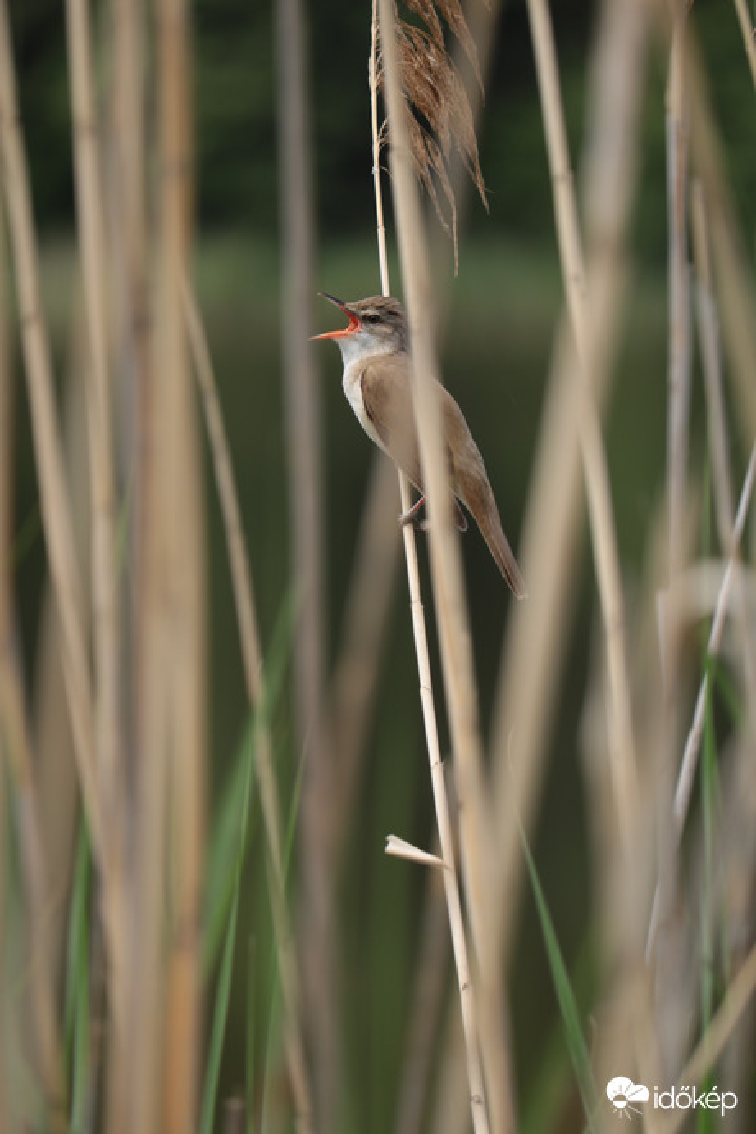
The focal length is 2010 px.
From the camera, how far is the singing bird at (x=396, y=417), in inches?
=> About 36.0 in from the camera.
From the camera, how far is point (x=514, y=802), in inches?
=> About 20.7 in from the camera.
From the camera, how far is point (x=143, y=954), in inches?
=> About 20.4 in from the camera.
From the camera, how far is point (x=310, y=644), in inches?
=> About 20.7 in from the camera.
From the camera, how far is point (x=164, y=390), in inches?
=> About 20.2 in from the camera.
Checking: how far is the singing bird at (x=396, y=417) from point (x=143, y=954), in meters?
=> Best guess: 0.436 m.
